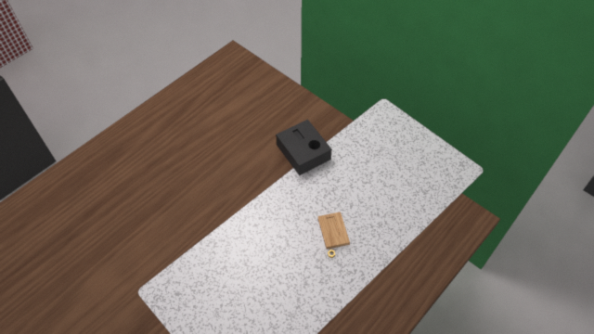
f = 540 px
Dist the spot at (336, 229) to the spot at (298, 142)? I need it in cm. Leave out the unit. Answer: 20.3
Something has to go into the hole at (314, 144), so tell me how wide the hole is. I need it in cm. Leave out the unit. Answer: 2.5
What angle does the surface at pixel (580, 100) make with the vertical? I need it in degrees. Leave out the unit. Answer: 0
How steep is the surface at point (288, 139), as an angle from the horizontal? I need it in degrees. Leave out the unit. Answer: 1
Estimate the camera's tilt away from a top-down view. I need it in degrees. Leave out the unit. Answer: 35
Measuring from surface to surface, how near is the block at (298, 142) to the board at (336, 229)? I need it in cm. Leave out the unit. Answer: 10.7
